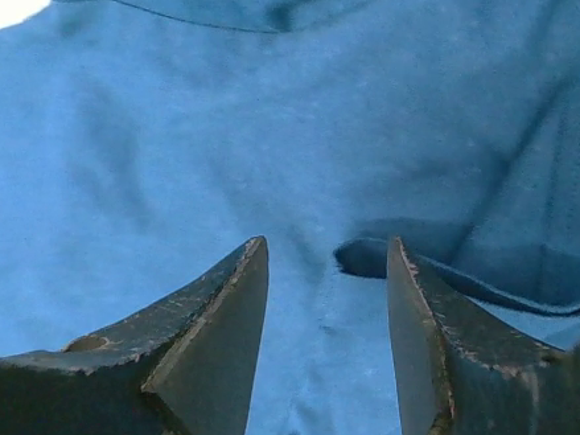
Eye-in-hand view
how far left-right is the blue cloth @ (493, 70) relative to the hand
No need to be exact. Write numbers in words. Right by two inches.
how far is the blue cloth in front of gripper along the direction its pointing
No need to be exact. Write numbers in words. Two inches.
